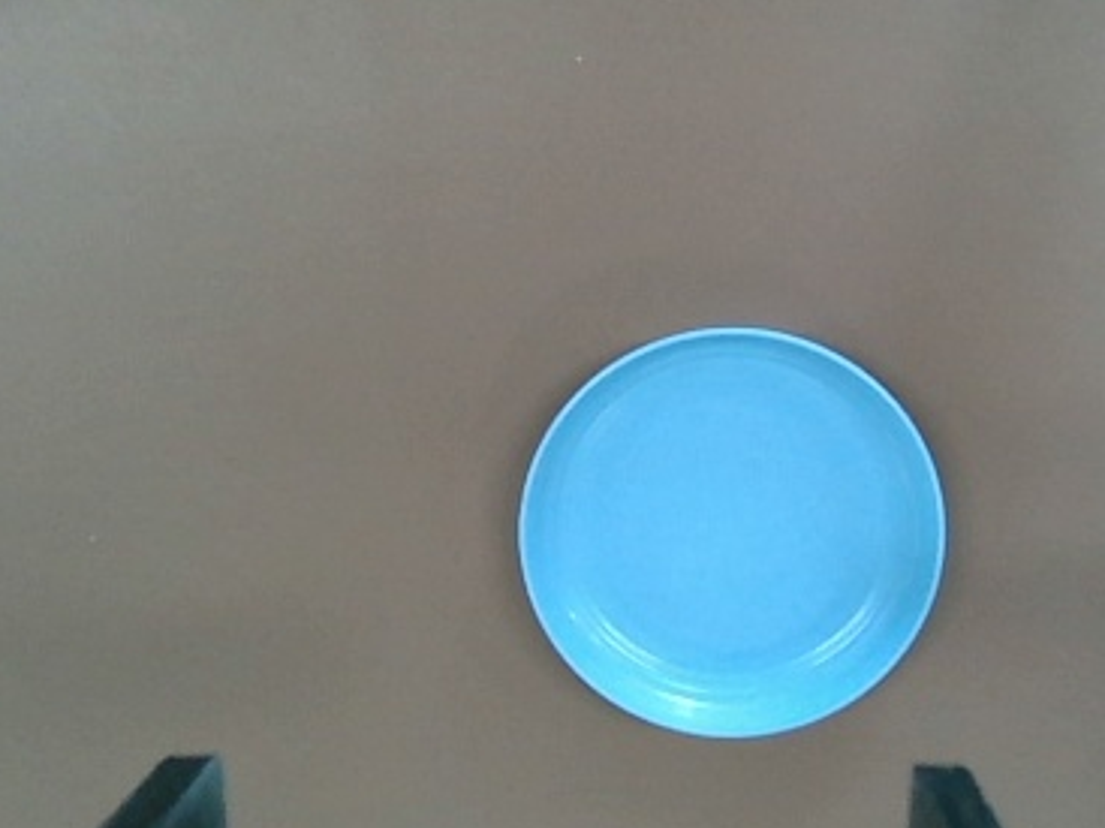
Would you need to subtract from the blue plate located at 730,507's x-coordinate to reach the centre's x?
yes
If this photo were mirrored left to right, would the part of the blue plate located at 730,507 end up on the left half?
yes
